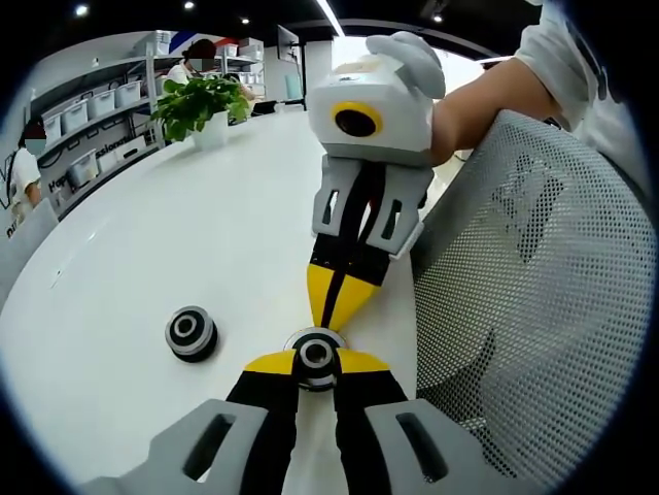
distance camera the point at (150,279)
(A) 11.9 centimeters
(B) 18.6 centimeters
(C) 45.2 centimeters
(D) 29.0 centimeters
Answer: (B)
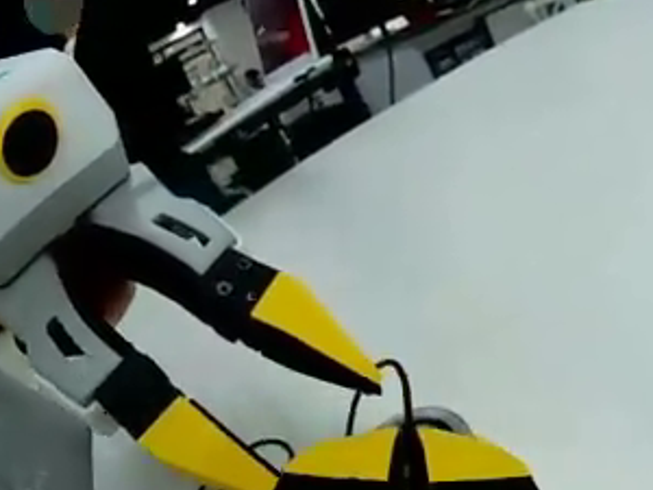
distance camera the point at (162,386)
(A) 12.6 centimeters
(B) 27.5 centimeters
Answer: (A)
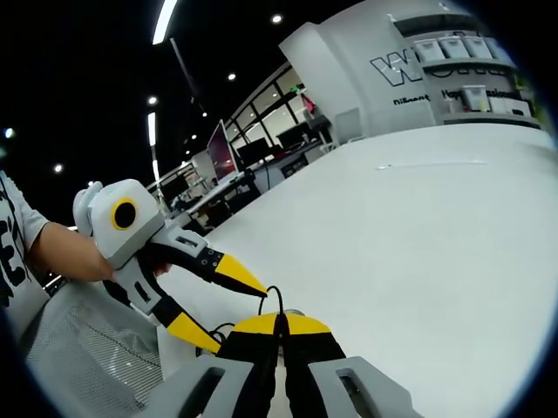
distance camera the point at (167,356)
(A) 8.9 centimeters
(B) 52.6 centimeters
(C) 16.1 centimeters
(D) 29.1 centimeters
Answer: (C)
